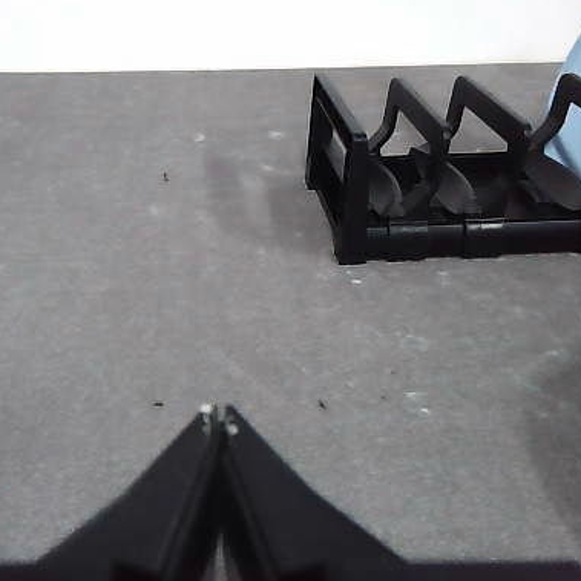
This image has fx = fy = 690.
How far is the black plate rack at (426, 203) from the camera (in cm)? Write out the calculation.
Real size ≈ 9.1 cm
Edge pixels: (500, 103), (501, 254)
Size in the image = √((501 - 500)² + (254 - 103)²) = 151 px
Depth = focal length × real size / size in the image = 690 × 9.1 / 151 = 41.6 cm
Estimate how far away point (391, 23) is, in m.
0.739
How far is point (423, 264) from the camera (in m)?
0.406
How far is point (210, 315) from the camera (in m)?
0.364
